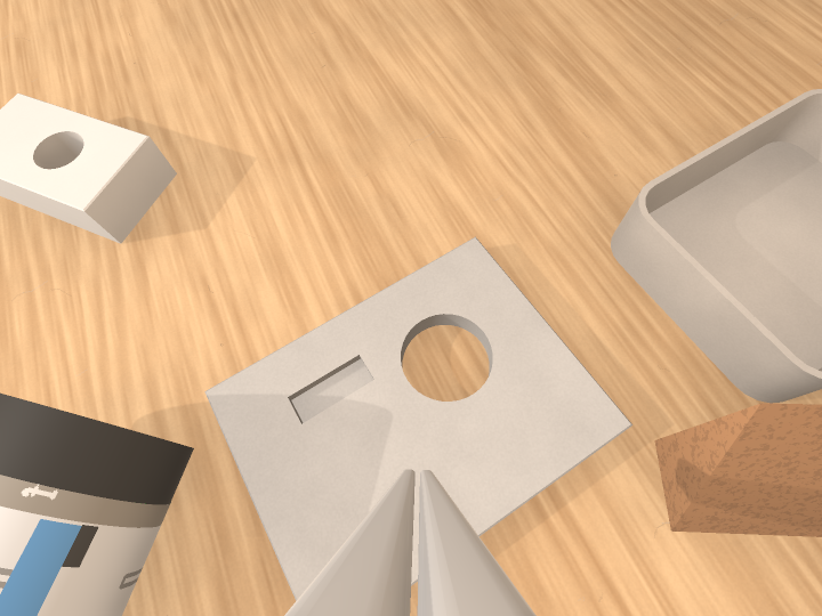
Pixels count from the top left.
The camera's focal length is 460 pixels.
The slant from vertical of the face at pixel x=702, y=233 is 90 deg.
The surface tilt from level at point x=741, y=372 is 90 deg.
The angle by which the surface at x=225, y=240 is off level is 0 deg.
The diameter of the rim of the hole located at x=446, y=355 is 3 centimeters.
